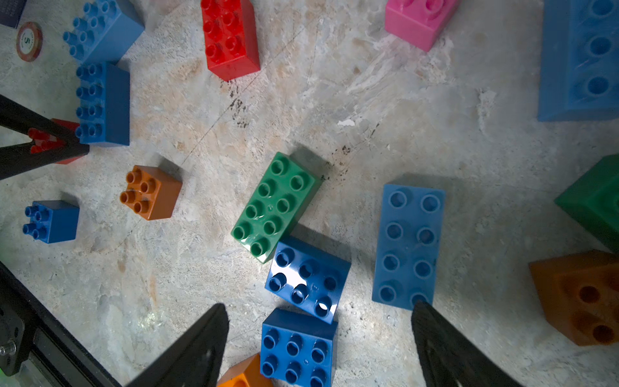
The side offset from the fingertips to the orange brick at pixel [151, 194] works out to 12.8 cm to the left.
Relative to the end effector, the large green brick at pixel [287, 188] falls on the left.
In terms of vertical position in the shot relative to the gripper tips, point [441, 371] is further down.
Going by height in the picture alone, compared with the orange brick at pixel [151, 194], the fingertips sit lower.
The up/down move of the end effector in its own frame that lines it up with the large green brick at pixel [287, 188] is 2.7 cm up.
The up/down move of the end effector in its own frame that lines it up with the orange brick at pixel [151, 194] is 1.0 cm up.
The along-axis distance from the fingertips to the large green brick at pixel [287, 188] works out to 6.3 cm.
